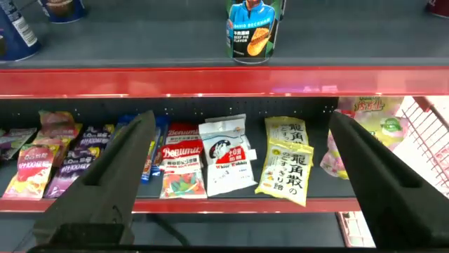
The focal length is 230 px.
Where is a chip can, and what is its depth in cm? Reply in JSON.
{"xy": [253, 14], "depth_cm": 26.1}
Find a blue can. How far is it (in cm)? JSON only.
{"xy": [63, 10], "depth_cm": 40.2}
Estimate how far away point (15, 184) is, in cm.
65.4
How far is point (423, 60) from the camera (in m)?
0.31
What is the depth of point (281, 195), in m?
0.60
